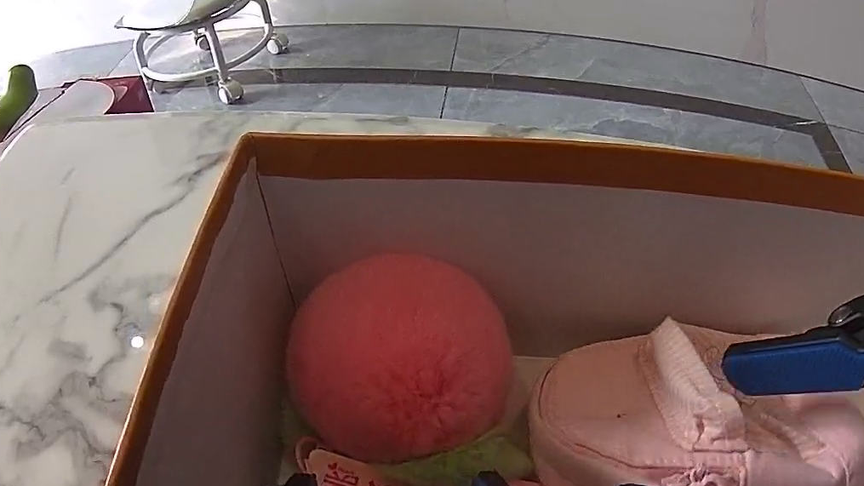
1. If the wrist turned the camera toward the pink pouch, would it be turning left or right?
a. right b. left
a
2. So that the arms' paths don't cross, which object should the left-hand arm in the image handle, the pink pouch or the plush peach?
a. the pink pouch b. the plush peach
b
